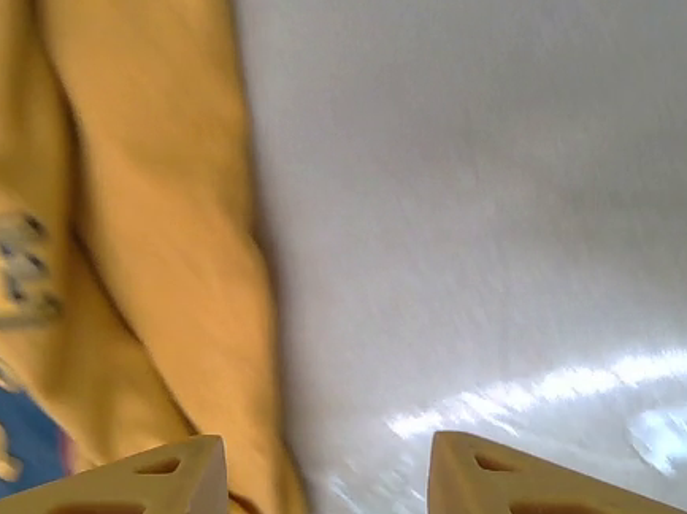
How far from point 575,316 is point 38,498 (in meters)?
0.10

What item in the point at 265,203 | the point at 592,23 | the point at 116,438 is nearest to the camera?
the point at 592,23

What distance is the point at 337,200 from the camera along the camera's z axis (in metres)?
0.14

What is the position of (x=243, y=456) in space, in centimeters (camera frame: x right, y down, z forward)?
(-2.7, 5.4, 17.0)

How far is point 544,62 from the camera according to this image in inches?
4.49

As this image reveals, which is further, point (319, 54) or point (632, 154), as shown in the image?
point (319, 54)

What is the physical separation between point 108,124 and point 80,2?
1.20 inches

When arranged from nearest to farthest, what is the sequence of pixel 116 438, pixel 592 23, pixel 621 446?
pixel 592 23, pixel 621 446, pixel 116 438

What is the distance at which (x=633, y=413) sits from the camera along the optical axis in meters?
0.13

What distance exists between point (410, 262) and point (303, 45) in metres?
0.05

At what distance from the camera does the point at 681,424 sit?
4.91 inches

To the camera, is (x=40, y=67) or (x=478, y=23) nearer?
(x=478, y=23)

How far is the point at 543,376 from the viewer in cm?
13.5

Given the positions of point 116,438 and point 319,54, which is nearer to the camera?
point 319,54

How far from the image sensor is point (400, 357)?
0.491ft

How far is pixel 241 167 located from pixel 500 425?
3.33 inches

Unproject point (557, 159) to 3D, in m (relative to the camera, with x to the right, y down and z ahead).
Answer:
(0.041, -0.019, 0.119)

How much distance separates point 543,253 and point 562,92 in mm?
31

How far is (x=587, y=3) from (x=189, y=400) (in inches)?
5.41

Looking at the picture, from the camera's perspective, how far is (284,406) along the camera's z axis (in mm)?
172

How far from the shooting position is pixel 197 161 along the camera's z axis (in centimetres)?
15.1

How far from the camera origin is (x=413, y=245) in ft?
0.45

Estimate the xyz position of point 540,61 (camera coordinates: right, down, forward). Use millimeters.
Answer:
(36, -36, 114)
